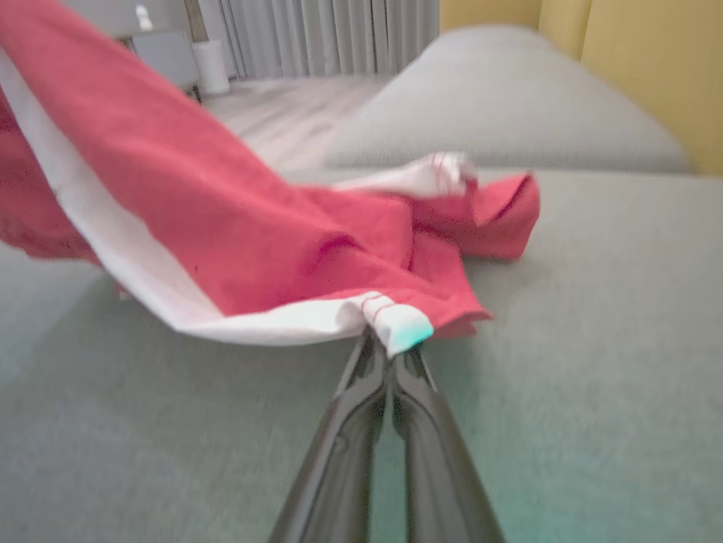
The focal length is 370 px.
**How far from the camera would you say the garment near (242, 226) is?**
5.5 in

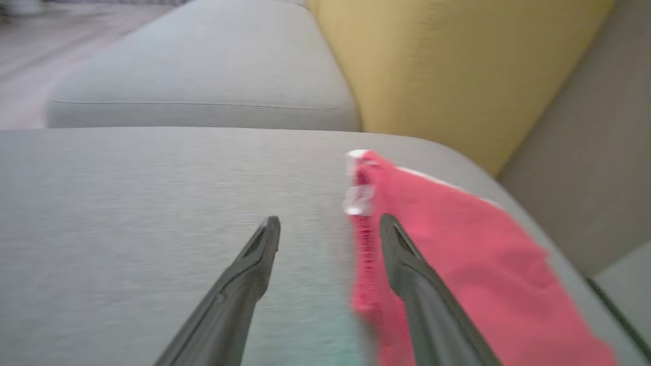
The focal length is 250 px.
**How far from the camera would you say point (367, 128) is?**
19.8 in

